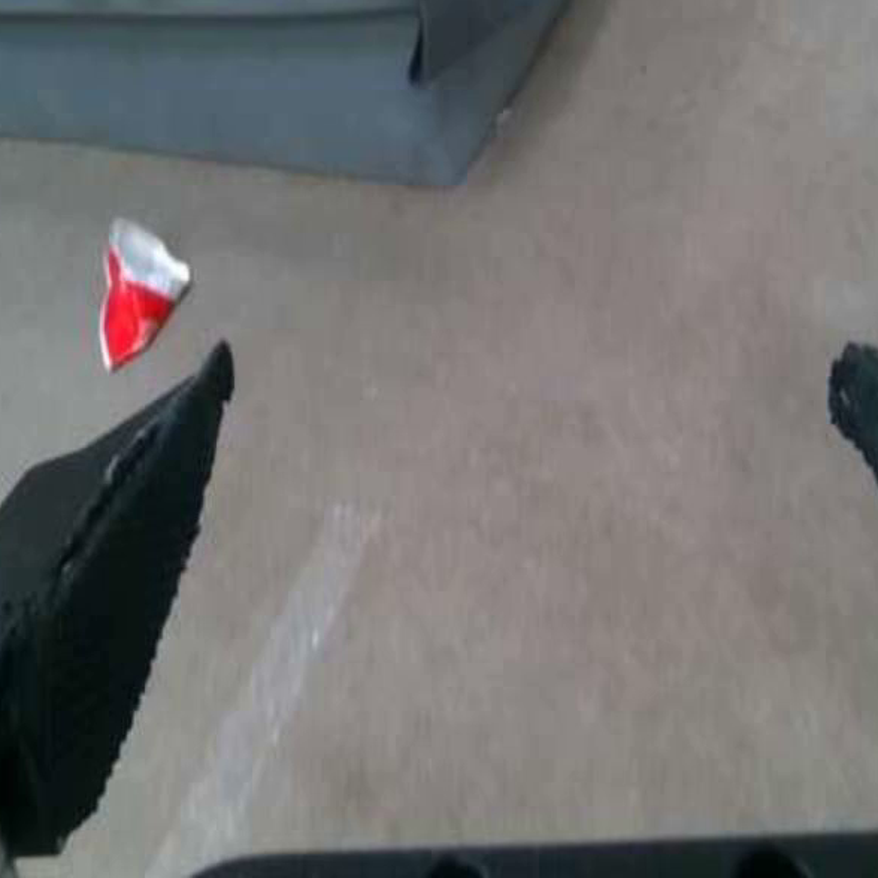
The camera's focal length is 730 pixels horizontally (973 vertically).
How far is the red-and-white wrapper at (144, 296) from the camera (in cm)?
85.5
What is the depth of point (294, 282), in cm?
81.7
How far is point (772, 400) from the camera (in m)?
0.583
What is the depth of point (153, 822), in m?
0.493
